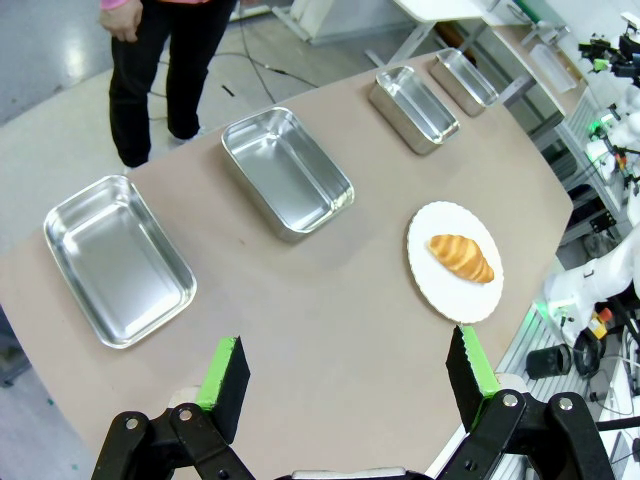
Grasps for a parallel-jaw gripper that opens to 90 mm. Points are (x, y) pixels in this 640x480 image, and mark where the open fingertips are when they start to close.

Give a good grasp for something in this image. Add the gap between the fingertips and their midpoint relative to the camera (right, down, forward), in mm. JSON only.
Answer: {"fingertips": [[147, 242], [167, 230]], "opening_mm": 29, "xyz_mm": [-196, -11, 409]}

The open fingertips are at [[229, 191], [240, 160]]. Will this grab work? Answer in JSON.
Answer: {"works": false, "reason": "off_balance"}

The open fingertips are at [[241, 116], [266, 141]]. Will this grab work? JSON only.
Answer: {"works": true}

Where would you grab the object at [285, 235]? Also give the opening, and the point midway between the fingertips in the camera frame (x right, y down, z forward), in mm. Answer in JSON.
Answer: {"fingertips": [[218, 182], [250, 167]], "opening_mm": 53, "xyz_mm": [-116, -95, 479]}

